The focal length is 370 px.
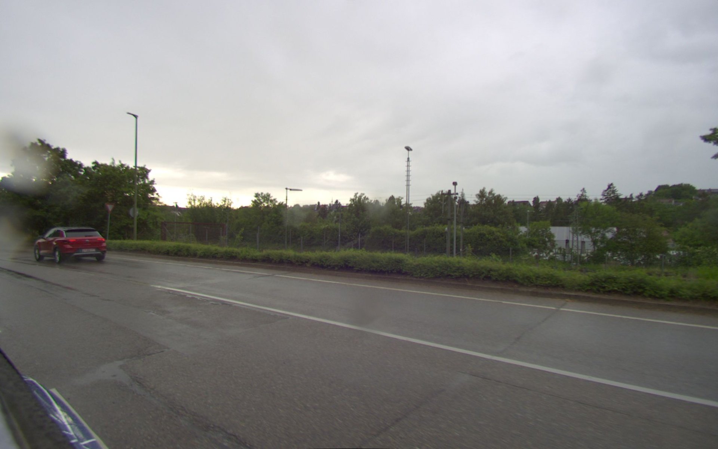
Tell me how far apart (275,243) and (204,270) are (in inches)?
2426

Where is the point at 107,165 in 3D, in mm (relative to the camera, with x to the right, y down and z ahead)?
(-19743, -4527, 29899)

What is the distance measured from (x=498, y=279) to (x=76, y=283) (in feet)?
36.0

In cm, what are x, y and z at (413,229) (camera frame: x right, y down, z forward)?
(1054, 110, 6528)

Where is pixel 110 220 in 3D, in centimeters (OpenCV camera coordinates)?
(-1953, -17, 2998)

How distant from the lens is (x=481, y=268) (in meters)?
9.15

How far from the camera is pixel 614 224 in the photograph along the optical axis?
1879 inches

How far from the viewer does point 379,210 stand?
6739cm

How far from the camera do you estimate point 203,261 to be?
15813mm

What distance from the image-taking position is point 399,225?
66792 millimetres

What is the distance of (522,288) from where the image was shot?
8365 mm

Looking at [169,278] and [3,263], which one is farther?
[3,263]

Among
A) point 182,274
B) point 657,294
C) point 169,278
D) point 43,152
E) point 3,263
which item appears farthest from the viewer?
point 43,152

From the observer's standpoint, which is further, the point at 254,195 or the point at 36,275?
the point at 254,195

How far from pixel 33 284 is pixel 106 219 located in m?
23.8

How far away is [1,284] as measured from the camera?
32.5ft

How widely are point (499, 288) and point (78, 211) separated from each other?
108ft

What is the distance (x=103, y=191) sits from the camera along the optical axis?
29.7 m

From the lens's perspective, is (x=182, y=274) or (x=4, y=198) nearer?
(x=182, y=274)

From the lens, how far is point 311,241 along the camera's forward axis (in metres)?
69.3

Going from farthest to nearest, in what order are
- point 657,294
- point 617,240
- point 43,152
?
point 617,240, point 43,152, point 657,294

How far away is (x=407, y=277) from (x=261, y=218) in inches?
2759

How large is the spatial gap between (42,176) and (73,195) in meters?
7.31
